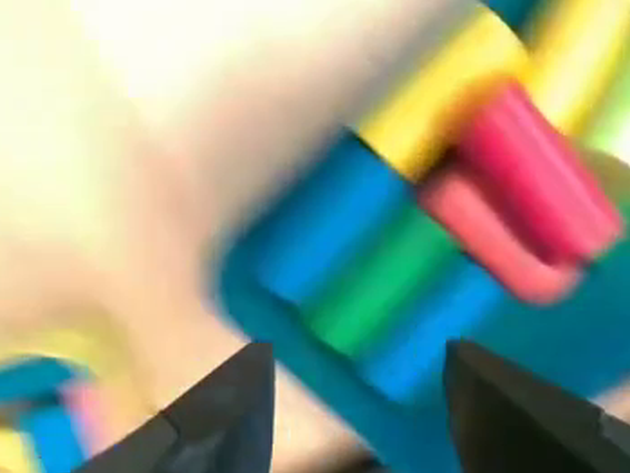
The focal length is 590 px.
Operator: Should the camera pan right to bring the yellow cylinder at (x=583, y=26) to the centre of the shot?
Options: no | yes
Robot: yes
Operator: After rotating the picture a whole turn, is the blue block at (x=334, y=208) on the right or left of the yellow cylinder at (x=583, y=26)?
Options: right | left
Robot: left
